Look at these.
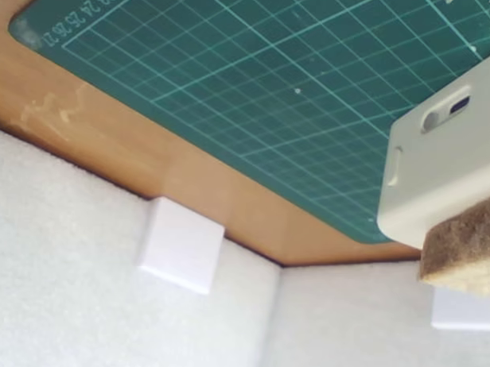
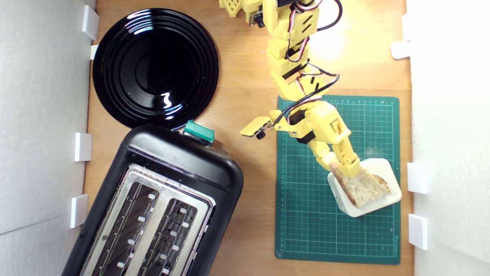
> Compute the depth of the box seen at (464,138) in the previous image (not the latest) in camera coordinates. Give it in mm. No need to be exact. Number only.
248
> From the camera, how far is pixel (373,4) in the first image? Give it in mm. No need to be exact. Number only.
239
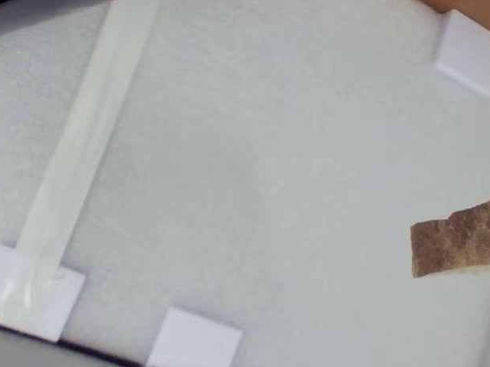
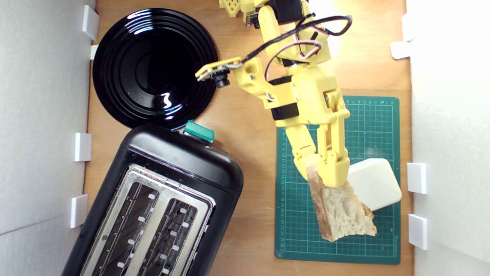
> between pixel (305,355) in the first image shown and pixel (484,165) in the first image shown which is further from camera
pixel (305,355) in the first image shown
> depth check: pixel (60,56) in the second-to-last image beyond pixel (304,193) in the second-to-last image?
no
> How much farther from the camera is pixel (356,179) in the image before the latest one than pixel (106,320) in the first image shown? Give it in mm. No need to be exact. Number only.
115
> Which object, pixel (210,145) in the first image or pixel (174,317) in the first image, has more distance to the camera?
pixel (174,317) in the first image
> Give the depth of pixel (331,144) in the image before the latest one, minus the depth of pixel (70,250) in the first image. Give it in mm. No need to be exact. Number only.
117
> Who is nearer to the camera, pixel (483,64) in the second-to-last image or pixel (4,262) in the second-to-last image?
pixel (4,262) in the second-to-last image
